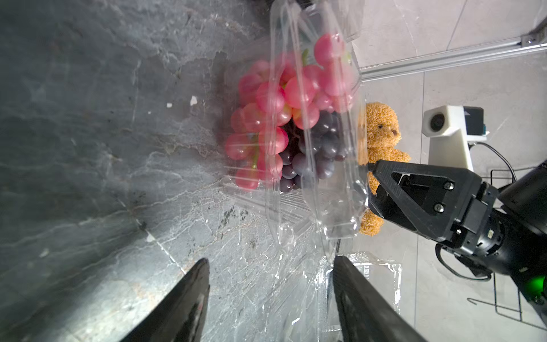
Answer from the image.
How far am I from the teddy bear located at (379, 140), measured at the fingertips? Answer in metres. Roughly is fine. Just the number.
=> 0.45
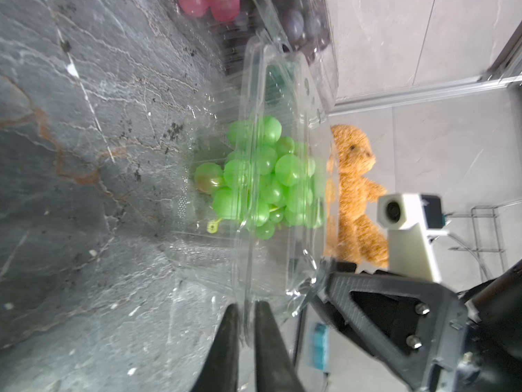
How far am I from the tan plush teddy bear located at (353, 234), measured at the fingertips? Answer in metres. Roughly is fine. Just the number.
=> 0.42
